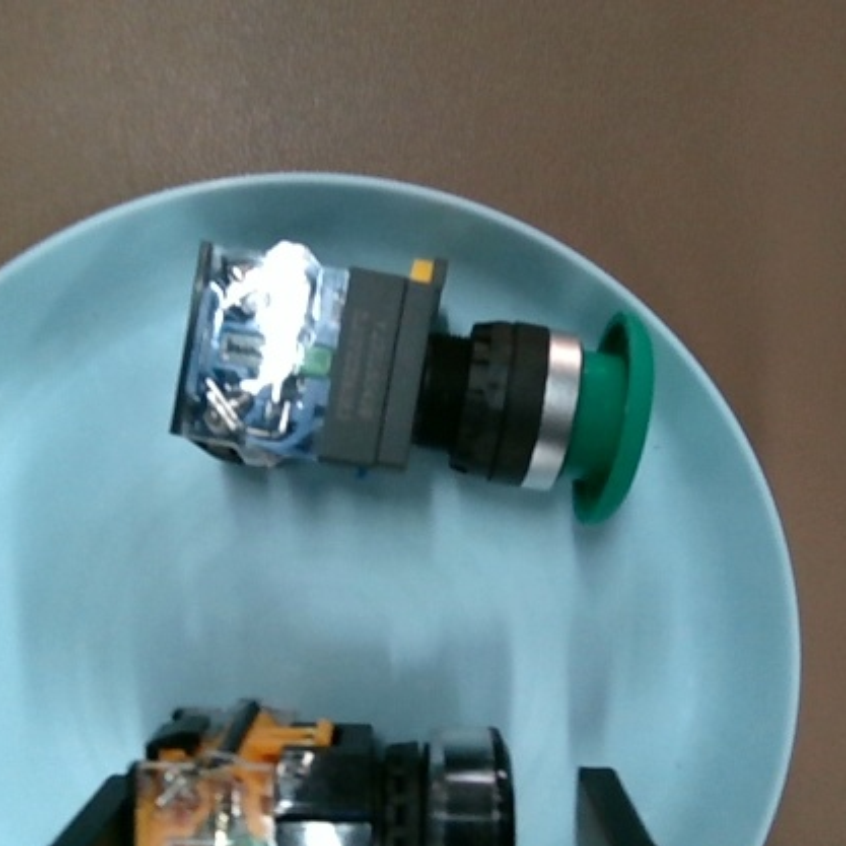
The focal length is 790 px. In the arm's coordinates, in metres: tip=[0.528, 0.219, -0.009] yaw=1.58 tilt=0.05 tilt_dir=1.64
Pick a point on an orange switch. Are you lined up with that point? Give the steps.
Orange switch: at (309, 844)
Going straight down, the gripper lands at: (367, 792)
Error right in the picture ≈ -0.009 m
Error up in the picture ≈ 0.006 m (measured in the arm's xy plane; from this camera angle, the point appears below the landing spot)
Picture right, in the arm's axes = (cos(yaw), sin(yaw)) = (cos(1.58), sin(1.58)) = (-0.009, 1.000)
Picture up, in the arm's axes = (-sin(yaw), cos(yaw)) = (-1.000, -0.009)
Move = error right × picture right + error up × picture up = -0.009 × (-0.009, 1.000) + 0.006 × (-1.000, -0.009) = (-0.006, -0.009) m
Goal = tip + move = (0.528, 0.219) + (-0.006, -0.009) = (0.522, 0.210) m
Distance to move = √((-0.006)² + (-0.009)²) = 0.011 m
Lined up (within 0.02 m)? 0.011 < 0.02, so yes
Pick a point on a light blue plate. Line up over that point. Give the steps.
Light blue plate: at (5, 571)
Going straight down, the gripper lands at: (367, 792)
Error right in the picture ≈ -0.071 m
Error up in the picture ≈ 0.050 m
Picture right, in the arm's axes = (cos(yaw), sin(yaw)) = (cos(1.58), sin(1.58)) = (-0.009, 1.000)
Picture up, in the arm's axes = (-sin(yaw), cos(yaw)) = (-1.000, -0.009)
Move = error right × picture right + error up × picture up = -0.071 × (-0.009, 1.000) + 0.050 × (-1.000, -0.009) = (-0.049, -0.071) m
Goal = tip + move = (0.528, 0.219) + (-0.049, -0.071) = (0.479, 0.148) m
Distance to move = √((-0.049)² + (-0.071)²) = 0.086 m
Lined up already (within 0.02 m)? 0.086 ≥ 0.02, so no
